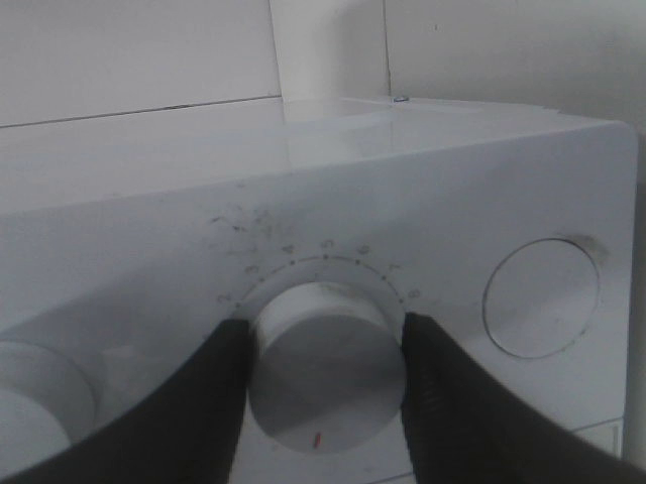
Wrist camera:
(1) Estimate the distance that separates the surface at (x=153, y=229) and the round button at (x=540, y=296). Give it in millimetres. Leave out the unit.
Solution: 102
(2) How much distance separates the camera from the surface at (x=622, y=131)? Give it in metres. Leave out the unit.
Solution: 0.133
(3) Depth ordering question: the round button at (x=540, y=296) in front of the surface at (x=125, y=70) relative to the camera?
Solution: yes
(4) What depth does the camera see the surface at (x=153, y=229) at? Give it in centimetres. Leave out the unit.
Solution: 11.5
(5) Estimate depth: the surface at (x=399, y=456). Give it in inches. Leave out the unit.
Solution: 5.6
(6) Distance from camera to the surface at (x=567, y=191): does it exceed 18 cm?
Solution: no
